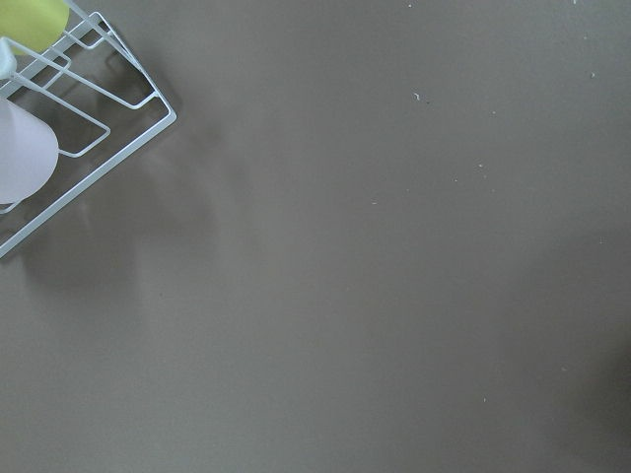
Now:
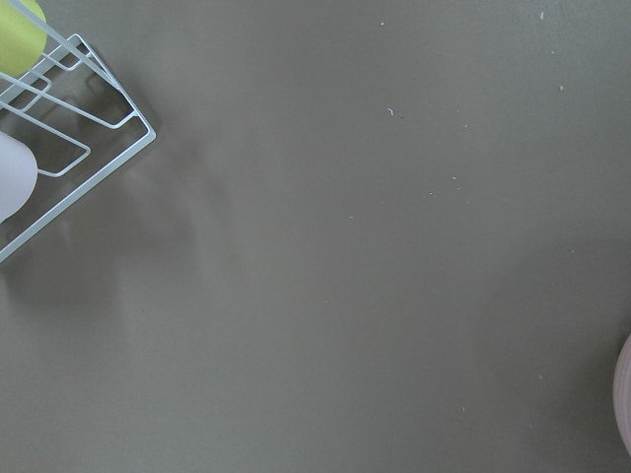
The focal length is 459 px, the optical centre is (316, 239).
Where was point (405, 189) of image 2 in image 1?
[430, 176]
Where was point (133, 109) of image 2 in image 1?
[154, 90]
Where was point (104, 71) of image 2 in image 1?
[124, 50]
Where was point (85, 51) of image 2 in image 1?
[106, 29]
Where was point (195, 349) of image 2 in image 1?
[214, 334]
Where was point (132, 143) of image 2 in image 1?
[152, 124]
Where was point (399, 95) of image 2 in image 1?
[426, 79]
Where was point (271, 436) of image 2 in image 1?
[289, 422]
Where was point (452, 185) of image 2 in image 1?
[478, 173]
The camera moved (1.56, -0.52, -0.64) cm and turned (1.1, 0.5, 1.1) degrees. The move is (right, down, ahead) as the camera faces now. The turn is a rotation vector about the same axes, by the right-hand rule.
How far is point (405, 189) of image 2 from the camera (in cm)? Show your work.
Match in image 1: (430, 176)
Lens distortion: small
Corrected for the turn = (430, 176) rotated by (-1.1, -0.5, -1.1) degrees = (424, 183)
Parallax in x = 424 - 405 = 19 px
Pixels from centre = 424 - 316 = 108 px
Depth = (focal length × move right - pixels from centre × move ahead) / parallax = (459 × 1.56 - 108 × (-0.64)) / 19 = (716.04 - (-69.12)) / 19 = 785.16 / 19 = 41.3 cm
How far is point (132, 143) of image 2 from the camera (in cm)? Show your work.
Match in image 1: (152, 124)
Lens distortion: small
Corrected for the turn = (152, 124) rotated by (-1.1, -0.5, -1.1) degrees = (146, 136)
Parallax in x = 146 - 132 = 14 px
Pixels from centre = 146 - 316 = -170 px
Depth = (focal length × move right - pixels from centre × move ahead) / parallax = (459 × 1.56 - (-170) × (-0.64)) / 14 = (716.04 - 108.8) / 14 = 607.24 / 14 = 43.4 cm
